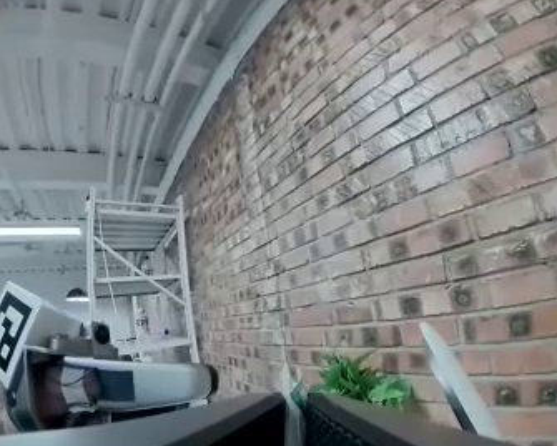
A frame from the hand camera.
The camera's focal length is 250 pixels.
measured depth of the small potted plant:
37 cm
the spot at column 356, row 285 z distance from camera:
55 cm
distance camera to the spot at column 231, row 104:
123 cm
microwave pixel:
not in view
